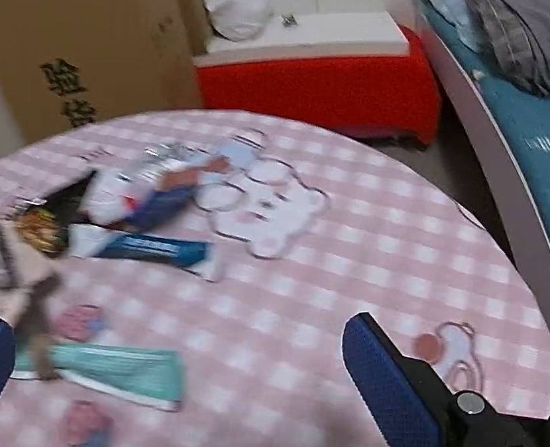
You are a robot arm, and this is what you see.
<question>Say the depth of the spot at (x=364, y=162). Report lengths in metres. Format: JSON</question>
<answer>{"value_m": 0.292}</answer>
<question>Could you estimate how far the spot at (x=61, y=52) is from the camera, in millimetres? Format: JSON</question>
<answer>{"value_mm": 797}</answer>
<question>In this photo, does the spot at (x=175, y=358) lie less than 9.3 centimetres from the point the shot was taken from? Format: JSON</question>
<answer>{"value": false}</answer>
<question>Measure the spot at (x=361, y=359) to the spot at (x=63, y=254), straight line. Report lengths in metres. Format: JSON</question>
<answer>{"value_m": 0.226}</answer>
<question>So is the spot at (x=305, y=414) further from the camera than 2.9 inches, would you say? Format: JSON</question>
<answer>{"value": true}</answer>
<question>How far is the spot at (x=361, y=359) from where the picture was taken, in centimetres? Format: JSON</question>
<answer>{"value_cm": 10.9}</answer>
